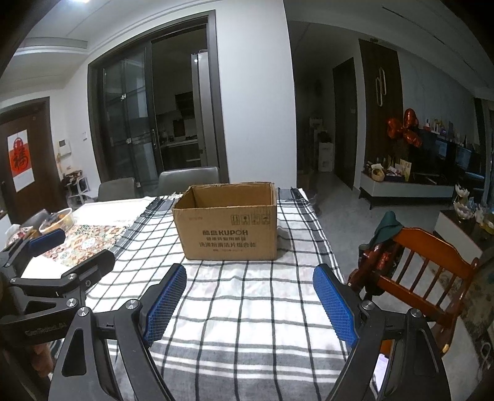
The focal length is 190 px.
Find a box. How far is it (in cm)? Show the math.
Position in the image: (222, 221)
Opposite edges: (174, 221), (277, 221)
Size in the image = 277 - 174 = 103 px
Actual size ~ 23.2 cm
Distance from the camera = focal length * actual size / size in the image = 190 * 23.2 / 103 = 42.8 cm
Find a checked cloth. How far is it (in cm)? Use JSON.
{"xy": [249, 332], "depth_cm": 28.8}
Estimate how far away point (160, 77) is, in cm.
284.1
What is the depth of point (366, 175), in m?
2.128
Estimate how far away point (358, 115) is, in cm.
213.0
